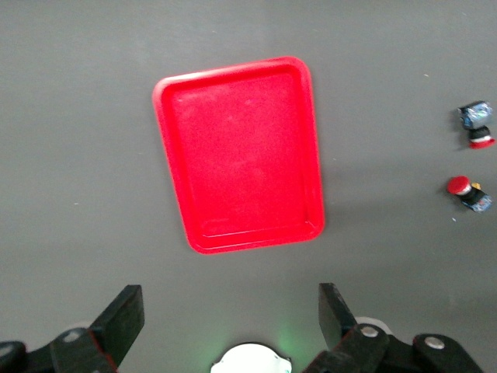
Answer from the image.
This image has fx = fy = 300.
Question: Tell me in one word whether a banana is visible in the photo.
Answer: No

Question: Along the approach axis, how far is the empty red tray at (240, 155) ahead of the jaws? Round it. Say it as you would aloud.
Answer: Forty-one centimetres

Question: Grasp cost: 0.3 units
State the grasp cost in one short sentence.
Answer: The grasp cost is 0.3 units.

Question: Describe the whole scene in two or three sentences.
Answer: An empty red tray with rounded corners lies on a plain gray surface. Two small dark objects with red ends and blue patterned parts lie near the right edge. Black gripper parts and a white rounded object are visible along the bottom.

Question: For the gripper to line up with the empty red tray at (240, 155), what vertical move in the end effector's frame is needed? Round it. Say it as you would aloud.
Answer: Nine centimetres up

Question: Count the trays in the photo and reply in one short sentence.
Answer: There is one tray.

